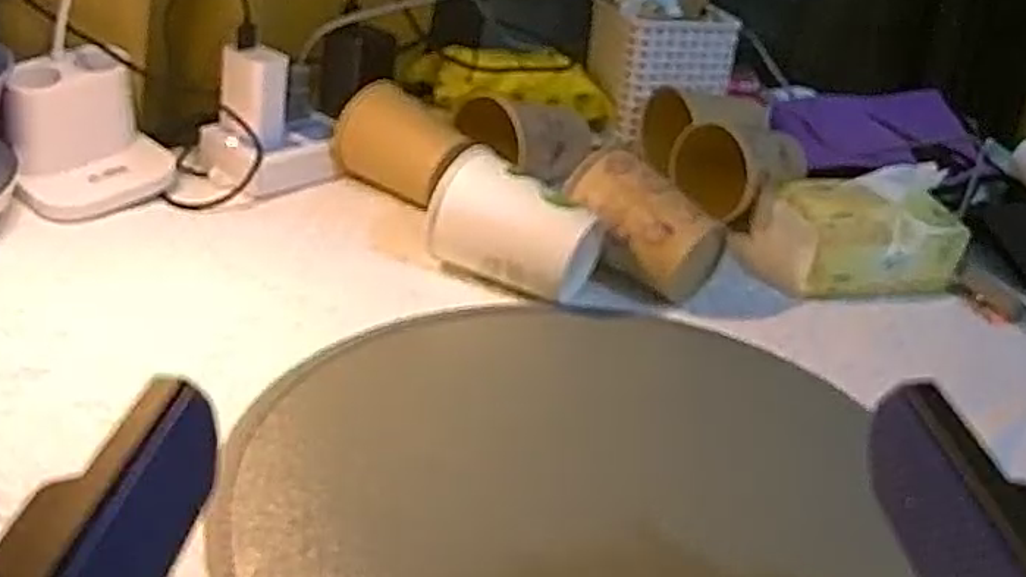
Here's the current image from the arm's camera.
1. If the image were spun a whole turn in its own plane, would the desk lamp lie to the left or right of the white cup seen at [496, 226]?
left
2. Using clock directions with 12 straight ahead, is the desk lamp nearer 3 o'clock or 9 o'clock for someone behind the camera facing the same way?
9 o'clock
